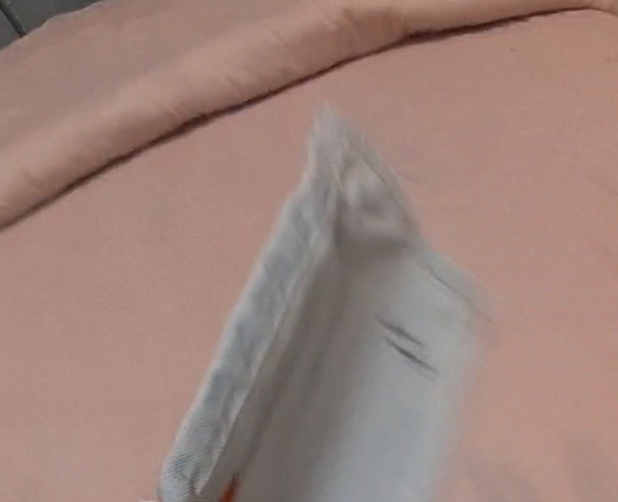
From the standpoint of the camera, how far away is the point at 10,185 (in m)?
0.517

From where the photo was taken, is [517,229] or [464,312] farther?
[517,229]

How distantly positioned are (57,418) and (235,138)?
31.0 cm

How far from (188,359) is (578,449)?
8.81 inches

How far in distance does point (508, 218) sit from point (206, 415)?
260mm

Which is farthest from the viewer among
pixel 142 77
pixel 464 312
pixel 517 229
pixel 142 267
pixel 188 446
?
pixel 142 77

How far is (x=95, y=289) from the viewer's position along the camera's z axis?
38.1cm

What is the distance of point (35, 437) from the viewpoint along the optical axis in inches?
11.12

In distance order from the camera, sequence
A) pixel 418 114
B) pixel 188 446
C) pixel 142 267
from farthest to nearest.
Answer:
pixel 418 114 > pixel 142 267 > pixel 188 446

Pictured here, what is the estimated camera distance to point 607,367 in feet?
0.774

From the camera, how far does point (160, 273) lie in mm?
372

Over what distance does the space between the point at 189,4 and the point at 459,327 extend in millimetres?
699

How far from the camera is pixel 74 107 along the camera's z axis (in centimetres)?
54.0

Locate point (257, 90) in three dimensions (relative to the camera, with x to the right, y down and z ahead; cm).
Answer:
(-4.6, -17.1, 53.8)

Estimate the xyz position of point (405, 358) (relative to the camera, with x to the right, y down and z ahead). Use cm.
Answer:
(4.7, 4.9, 24.7)

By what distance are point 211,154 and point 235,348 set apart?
366 mm

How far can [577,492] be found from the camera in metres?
0.194

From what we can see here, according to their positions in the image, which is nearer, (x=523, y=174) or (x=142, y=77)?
(x=523, y=174)

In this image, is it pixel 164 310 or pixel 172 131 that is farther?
pixel 172 131

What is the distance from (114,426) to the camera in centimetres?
27.6

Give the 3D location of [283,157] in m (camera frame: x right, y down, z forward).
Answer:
(-0.019, -0.080, 0.446)

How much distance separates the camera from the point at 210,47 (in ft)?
1.765

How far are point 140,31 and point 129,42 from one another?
0.140ft
